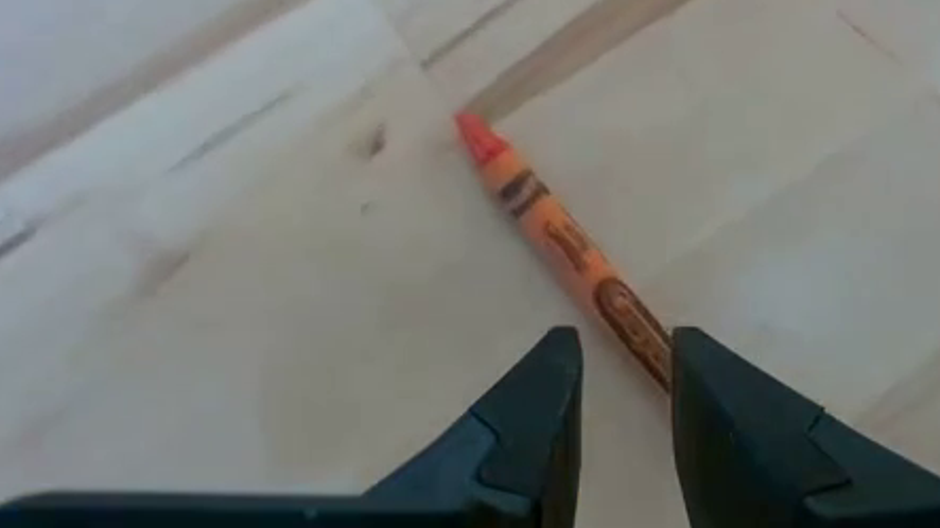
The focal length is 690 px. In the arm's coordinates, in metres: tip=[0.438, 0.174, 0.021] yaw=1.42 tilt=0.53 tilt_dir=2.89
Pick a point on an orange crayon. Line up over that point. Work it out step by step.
Orange crayon: pixel (563, 253)
Spot straight below the gripper: (612, 364)
Gap right in the picture ≈ -0.010 m
Gap up in the picture ≈ 0.021 m
Picture right, in the arm's axes = (cos(yaw), sin(yaw)) = (cos(1.42), sin(1.42)) = (0.150, 0.989)
Picture up, in the arm's axes = (-sin(yaw), cos(yaw)) = (-0.989, 0.150)
Move = gap right × picture right + gap up × picture up = -0.010 × (0.150, 0.989) + 0.021 × (-0.989, 0.150) = (-0.022, -0.007) m
Target = tip + move = (0.438, 0.174) + (-0.022, -0.007) = (0.416, 0.167) m
Length of the move = √((-0.022)² + (-0.007)²) = 0.023 m
Lined up before the move (within 0.02 m)? 0.023 ≥ 0.02, so no
